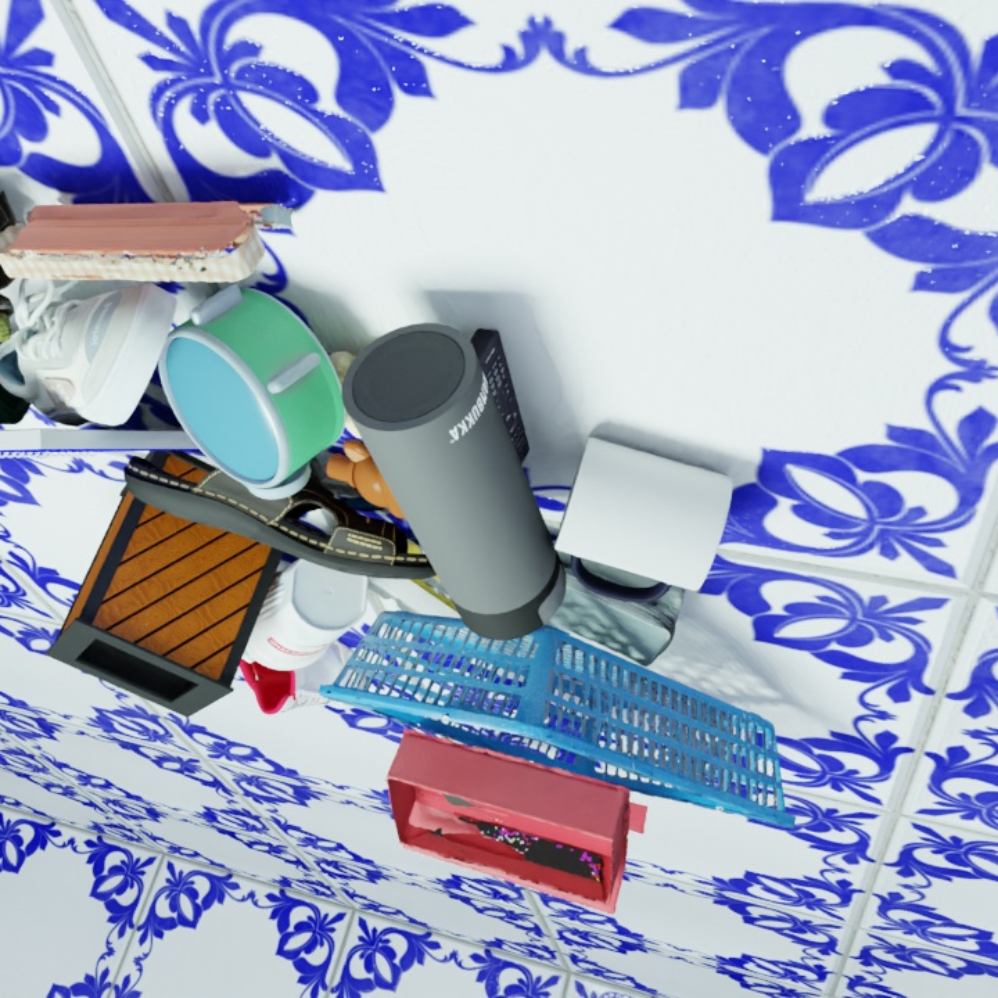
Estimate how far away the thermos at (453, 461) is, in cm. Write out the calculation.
Edges: (387, 333), (537, 629)
Real size across the line of sight ≈ 21.5 cm
Size in the image = √((537 - 387)² + (629 - 333)²) = 332 px
Focal length ≈ 1270 px
Distance from the camera = focal length · real size / size in the image = 1270 · 21.5 / 332 = 82.2 cm
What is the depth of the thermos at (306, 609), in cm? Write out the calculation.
Edges: (317, 564), (277, 671)
Real size across the line of sight ≈ 10.3 cm
Size in the image = √((317 - 277)² + (671 - 564)²) = 114 px
Distance from the camera = focal length · real size / size in the image = 1270 · 10.3 / 114 = 114.7 cm
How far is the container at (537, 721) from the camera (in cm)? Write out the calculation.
Edges: (321, 690), (794, 819)
Real size across the line of sight ≈ 42.0 cm
Size in the image = √((794 - 321)² + (819 - 690)²) = 490 px
Distance from the camera = focal length · real size / size in the image = 1270 · 42.0 / 490 = 108.9 cm
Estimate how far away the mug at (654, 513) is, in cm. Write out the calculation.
Edges: (570, 493), (722, 536)
Real size across the line of sight ≈ 10.6 cm
Size in the image = √((722 - 570)² + (536 - 493)²) = 158 px
Distance from the camera = focal length · real size / size in the image = 1270 · 10.6 / 158 = 85.2 cm
